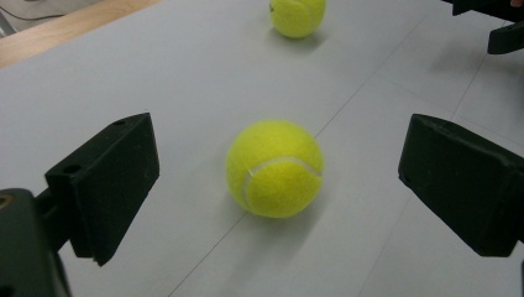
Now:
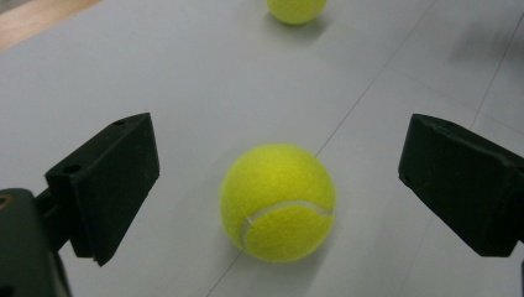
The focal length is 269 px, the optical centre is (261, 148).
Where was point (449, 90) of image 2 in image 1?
[429, 95]
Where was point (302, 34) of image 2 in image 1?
[300, 46]
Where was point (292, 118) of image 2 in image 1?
[290, 112]
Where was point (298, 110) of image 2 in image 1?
[295, 106]
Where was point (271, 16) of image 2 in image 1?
[274, 31]
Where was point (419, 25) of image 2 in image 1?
[404, 42]
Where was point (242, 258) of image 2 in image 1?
[243, 221]
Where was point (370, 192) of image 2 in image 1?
[356, 173]
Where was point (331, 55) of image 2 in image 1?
[326, 63]
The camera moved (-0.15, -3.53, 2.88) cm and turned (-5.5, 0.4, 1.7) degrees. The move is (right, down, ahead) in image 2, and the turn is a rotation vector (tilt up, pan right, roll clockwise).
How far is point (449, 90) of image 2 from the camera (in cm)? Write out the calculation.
Same point in image 1: (429, 95)
Lens distortion: small
Corrected for the turn = (429, 95) rotated by (5.5, -0.4, -1.7) degrees = (428, 63)
Shift in y = 63 − 90 = -27 px
Pixels from centre = 63 − 148 = -85 px
Depth = (focal length × move down − pixels from centre × move ahead) / shift = (269 × (-3.53) − (-85) × 2.88) / (-27) = (-949.57 − (-244.8)) / (-27) = -704.77 / (-27) = 26.1 cm
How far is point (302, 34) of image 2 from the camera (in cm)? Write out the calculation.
Same point in image 1: (300, 46)
Lens distortion: small
Corrected for the turn = (300, 46) rotated by (5.5, -0.4, -1.7) degrees = (296, 14)
Shift in y = 14 − 34 = -20 px
Pixels from centre = 14 − 148 = -134 px
Depth = (focal length × move down − pixels from centre × move ahead) / shift = (269 × (-3.53) − (-134) × 2.88) / (-20) = (-949.57 − (-385.92)) / (-20) = -563.65 / (-20) = 28.2 cm
